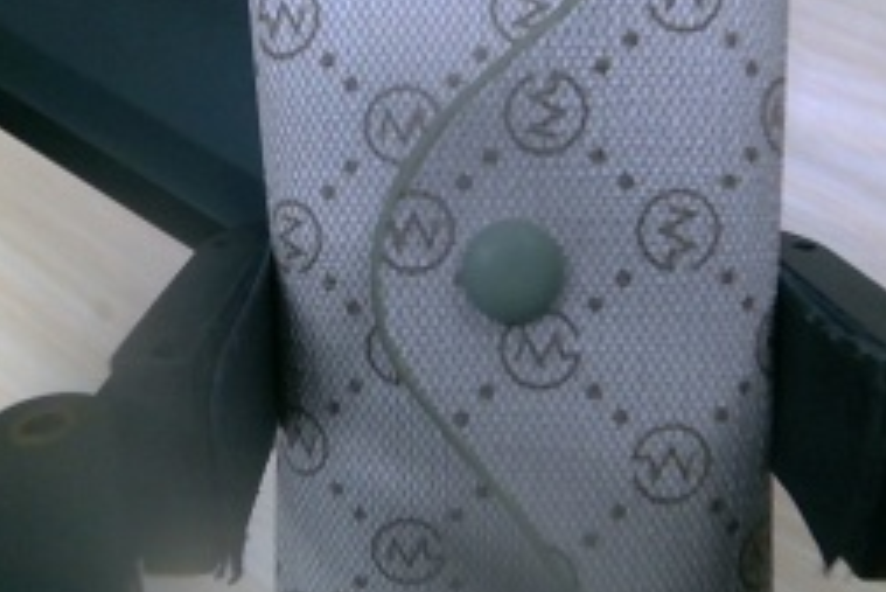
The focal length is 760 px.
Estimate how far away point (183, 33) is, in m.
0.23
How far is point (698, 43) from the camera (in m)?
0.08
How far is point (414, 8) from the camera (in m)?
0.08
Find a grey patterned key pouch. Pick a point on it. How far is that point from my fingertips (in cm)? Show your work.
Where the fingertips would meet: at (496, 271), depth ≈ 11.2 cm
Grey patterned key pouch: at (523, 50), depth ≈ 7.7 cm
Forward = object depth − fingertip depth = 7.7 − 11.2 = -3.5 cm
Right of the fingertips ≈ 0.0 cm
Down from the fingertips ≈ -2.4 cm
Distance = √(forward² + right² + down²) = √((-3.5)² + 0.0² + (-2.4)²) = 4.2 cm
